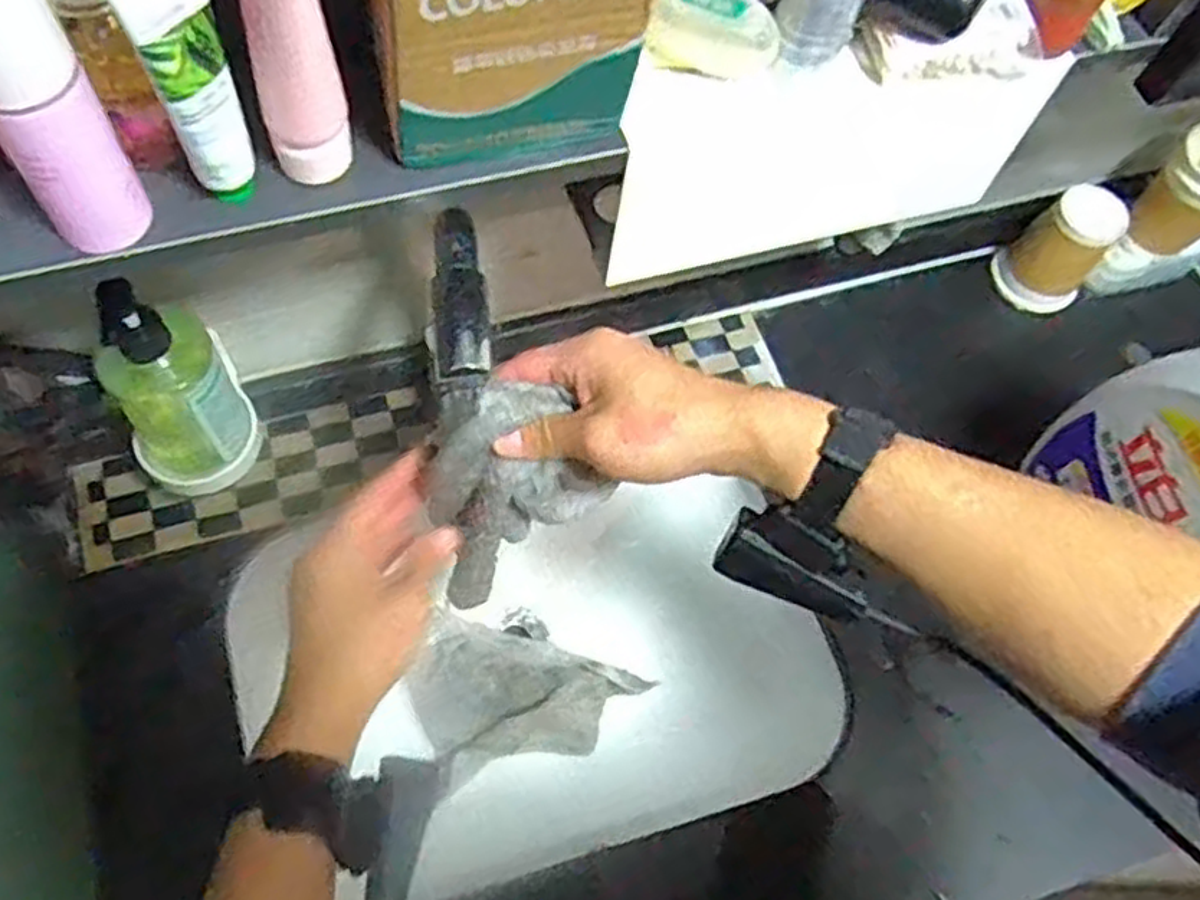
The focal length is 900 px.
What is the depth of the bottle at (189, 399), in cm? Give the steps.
Opposite edges: (118, 277), (221, 490)
Real size ~ 15.3 cm
Size in the image = sqrt((221 - 118)**2 + (490 - 277)**2) = 237 px
Distance = focal length * real size / size in the image = 900 * 15.3 / 237 = 58.1 cm
